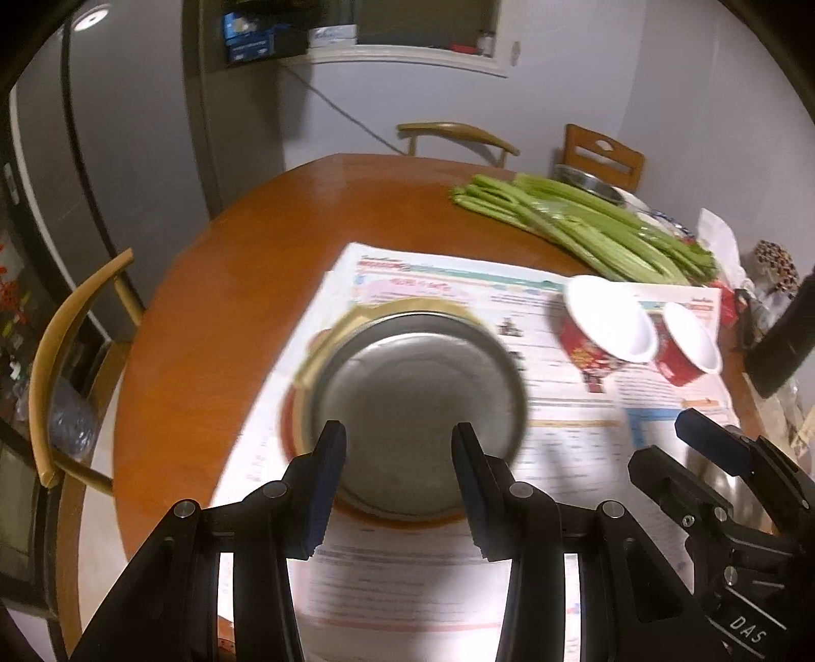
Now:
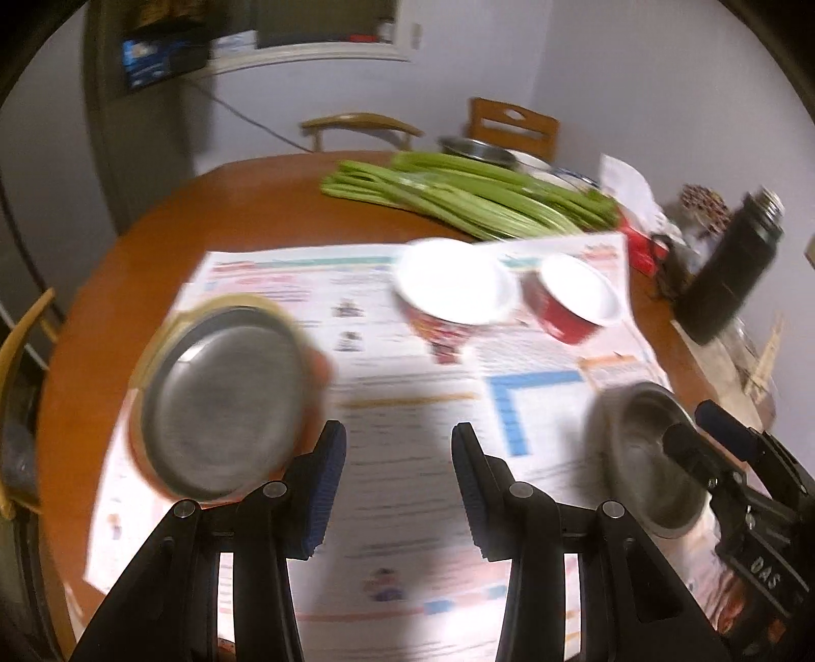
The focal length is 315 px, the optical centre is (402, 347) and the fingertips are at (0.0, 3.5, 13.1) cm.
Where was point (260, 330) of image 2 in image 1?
[455, 340]
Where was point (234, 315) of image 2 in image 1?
[425, 320]
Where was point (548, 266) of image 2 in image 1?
[669, 313]
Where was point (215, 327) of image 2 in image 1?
[402, 329]
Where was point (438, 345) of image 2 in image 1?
[588, 374]
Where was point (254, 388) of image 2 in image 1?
[447, 399]
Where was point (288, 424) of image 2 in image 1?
[491, 439]
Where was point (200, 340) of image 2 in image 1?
[383, 340]
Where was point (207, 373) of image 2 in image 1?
[388, 375]
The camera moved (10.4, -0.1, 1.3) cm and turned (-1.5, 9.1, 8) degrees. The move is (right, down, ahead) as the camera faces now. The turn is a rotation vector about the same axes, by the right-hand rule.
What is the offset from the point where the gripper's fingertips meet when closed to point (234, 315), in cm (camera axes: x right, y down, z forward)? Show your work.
Same point in image 1: (425, 320)
Lens distortion: too large to triangulate
Depth ≈ 21.1 cm
Right of the camera ≈ -12.6 cm
Down from the camera ≈ -2.4 cm
Offset = (right, down, depth) - fingertips = (-12.6, -2.4, 21.1) - (0.0, 3.5, 13.1) = (-12.6, -5.9, 8.0) cm
Is that point where the fingertips would close? no
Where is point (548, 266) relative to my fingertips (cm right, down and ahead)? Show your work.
Same point in image 1: (669, 313)
Lens distortion: too large to triangulate
Depth ≈ 30.6 cm
Right of the camera ≈ 15.8 cm
Down from the camera ≈ -8.8 cm
Offset = (right, down, depth) - fingertips = (15.8, -8.8, 30.6) - (0.0, 3.5, 13.1) = (15.8, -12.3, 17.5) cm
Is that point where the fingertips would close? no
